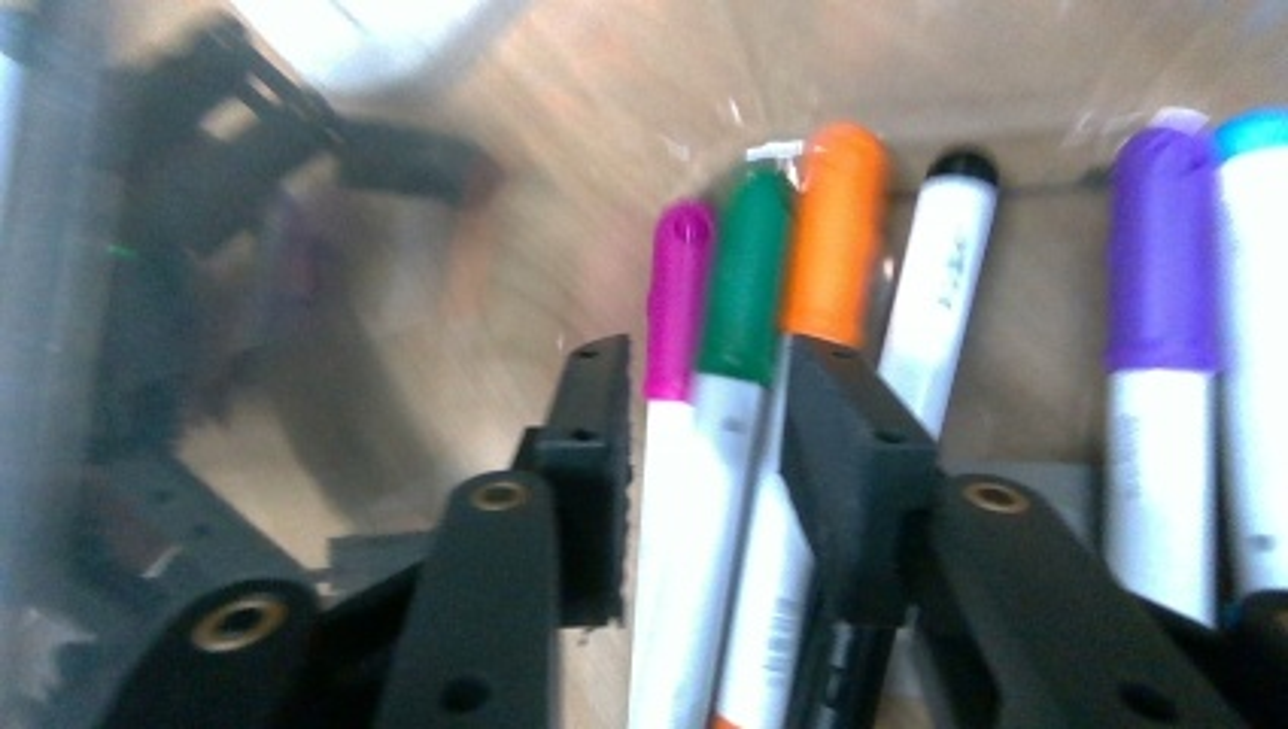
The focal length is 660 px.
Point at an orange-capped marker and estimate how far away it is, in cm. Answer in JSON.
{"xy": [836, 226], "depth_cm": 14.3}
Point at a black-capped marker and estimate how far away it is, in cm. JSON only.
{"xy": [949, 256], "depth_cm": 13.7}
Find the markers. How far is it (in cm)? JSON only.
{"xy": [730, 457], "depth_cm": 14.3}
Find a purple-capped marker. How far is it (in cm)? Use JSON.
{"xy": [1161, 274], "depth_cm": 11.9}
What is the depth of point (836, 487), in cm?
8.2
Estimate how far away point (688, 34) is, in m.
0.177
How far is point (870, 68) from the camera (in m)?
0.160
